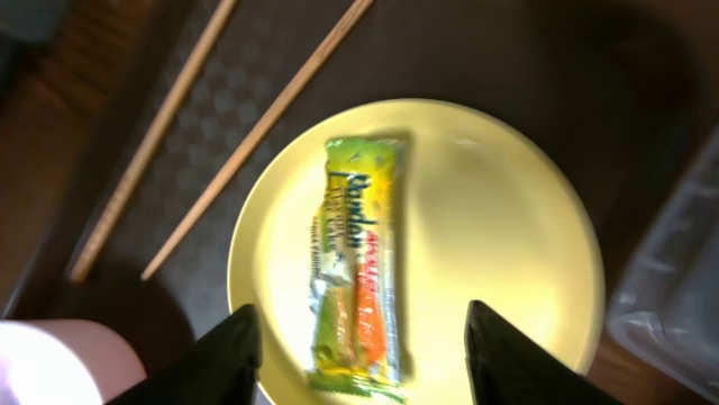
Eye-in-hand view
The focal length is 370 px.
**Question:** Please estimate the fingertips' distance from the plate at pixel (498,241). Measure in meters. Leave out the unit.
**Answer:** 0.128

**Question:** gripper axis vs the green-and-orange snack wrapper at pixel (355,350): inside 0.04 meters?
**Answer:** no

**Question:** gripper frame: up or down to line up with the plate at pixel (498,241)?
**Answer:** down

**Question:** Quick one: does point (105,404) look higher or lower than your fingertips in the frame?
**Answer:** lower

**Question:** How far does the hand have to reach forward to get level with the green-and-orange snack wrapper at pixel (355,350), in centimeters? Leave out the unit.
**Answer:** 7.1

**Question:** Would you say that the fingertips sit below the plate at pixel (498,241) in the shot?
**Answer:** yes

